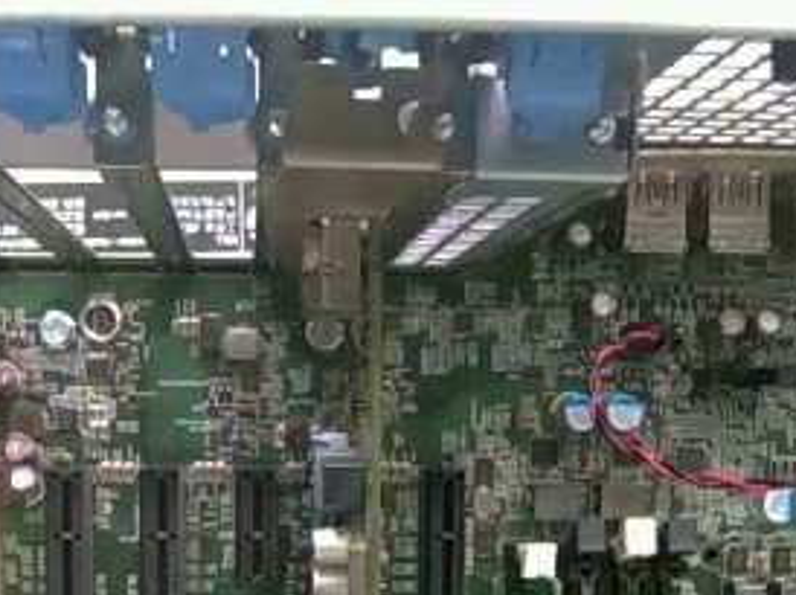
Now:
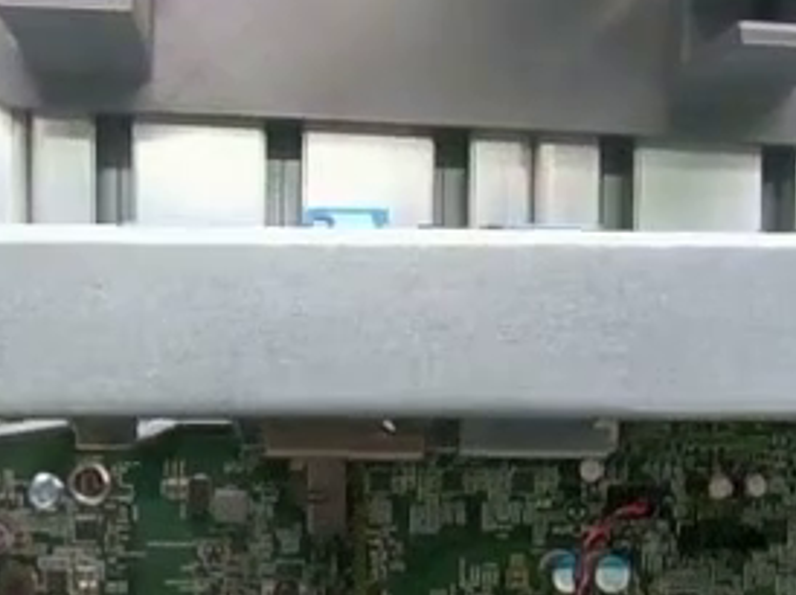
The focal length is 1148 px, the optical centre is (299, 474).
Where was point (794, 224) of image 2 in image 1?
out of view
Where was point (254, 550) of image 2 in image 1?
[265, 389]
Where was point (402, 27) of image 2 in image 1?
out of view
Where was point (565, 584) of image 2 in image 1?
[577, 422]
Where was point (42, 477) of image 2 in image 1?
[53, 315]
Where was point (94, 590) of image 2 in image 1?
[105, 429]
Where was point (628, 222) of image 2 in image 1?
hidden
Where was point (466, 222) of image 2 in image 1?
hidden
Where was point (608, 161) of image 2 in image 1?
hidden
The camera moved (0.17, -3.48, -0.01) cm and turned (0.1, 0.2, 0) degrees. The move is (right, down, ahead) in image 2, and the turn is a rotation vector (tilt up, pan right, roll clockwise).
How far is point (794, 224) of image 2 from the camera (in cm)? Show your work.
In image 1: out of view, so can't triangulate
Estimated depth ≈ 27.6 cm
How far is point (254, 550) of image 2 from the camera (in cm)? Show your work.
In image 1: (265, 389)
Lens distortion: small
Corrected for the turn = (265, 389) rotated by (-0.1, -0.2, 0) degrees = (261, 391)
Disparity in y = 391 − 550 = -159 px
Pixels from centre = 391 − 474 = -83 px
Depth = (focal length × move down − pixels from centre × move ahead) / disparity = (1148 × (-3.48) − (-83) × (-0.01)) / (-159) = (-3995.04 − 0.83) / (-159) = -3995.87 / (-159) = 25.1 cm
